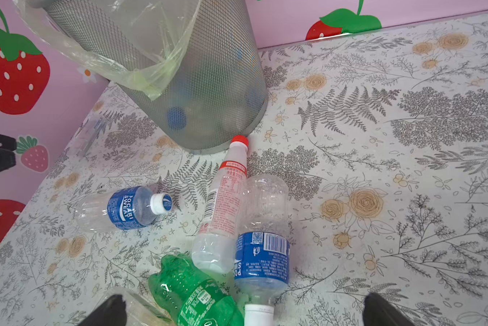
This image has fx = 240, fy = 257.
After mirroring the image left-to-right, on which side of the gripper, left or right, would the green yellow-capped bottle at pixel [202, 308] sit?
right

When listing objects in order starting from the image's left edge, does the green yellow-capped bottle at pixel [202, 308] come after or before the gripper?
before

